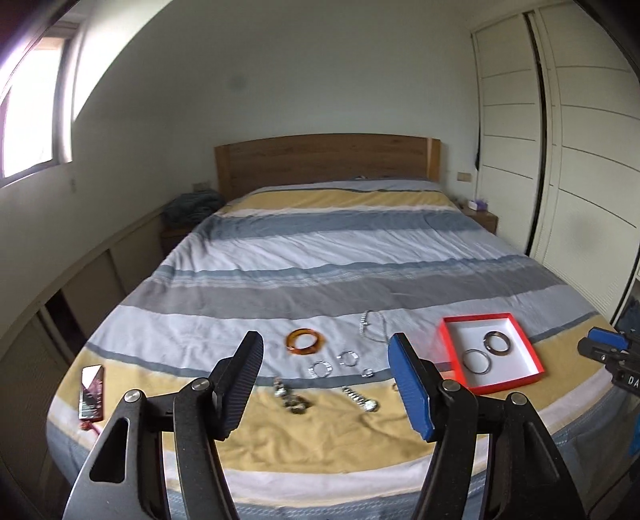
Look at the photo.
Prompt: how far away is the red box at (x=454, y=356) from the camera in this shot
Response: 42.4 centimeters

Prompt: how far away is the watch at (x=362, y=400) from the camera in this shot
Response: 39.3 centimeters

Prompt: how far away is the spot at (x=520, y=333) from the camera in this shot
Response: 43.8 centimeters

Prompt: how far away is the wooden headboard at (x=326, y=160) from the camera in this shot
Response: 178.8 centimeters

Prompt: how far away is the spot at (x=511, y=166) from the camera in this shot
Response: 142.6 centimeters

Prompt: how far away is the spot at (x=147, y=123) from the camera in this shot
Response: 123.6 centimeters

